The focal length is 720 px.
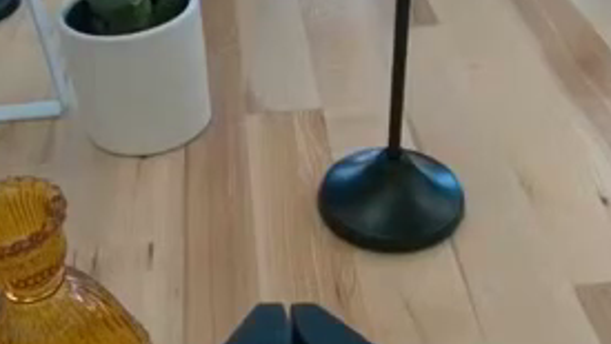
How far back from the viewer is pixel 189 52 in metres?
0.387

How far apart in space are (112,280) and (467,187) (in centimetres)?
18.4

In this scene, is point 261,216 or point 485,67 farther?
point 485,67

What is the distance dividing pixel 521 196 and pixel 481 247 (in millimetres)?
44

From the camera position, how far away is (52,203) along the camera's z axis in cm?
23.6

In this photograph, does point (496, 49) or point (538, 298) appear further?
point (496, 49)

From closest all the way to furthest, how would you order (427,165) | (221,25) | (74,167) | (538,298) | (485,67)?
(538,298) → (427,165) → (74,167) → (485,67) → (221,25)

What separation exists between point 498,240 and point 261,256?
0.111 metres

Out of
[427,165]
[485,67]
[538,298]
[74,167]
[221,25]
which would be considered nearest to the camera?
[538,298]

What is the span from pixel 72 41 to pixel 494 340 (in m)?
0.252

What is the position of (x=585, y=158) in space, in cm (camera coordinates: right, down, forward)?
(14.4, -0.6, 39.3)

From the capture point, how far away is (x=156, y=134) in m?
0.396

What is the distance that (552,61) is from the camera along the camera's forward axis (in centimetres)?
46.7

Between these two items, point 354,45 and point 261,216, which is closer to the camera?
point 261,216

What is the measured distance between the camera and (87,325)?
0.267 metres

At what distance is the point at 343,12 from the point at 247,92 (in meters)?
0.118

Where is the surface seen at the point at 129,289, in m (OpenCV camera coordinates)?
(-0.082, 0.055, 0.327)

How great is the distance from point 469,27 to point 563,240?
0.667ft

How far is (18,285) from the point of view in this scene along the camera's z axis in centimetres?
24.1

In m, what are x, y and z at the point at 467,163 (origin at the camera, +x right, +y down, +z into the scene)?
(0.084, -0.004, 0.393)

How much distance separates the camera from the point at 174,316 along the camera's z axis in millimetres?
314

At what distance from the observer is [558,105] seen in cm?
43.1

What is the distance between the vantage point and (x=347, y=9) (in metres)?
0.532
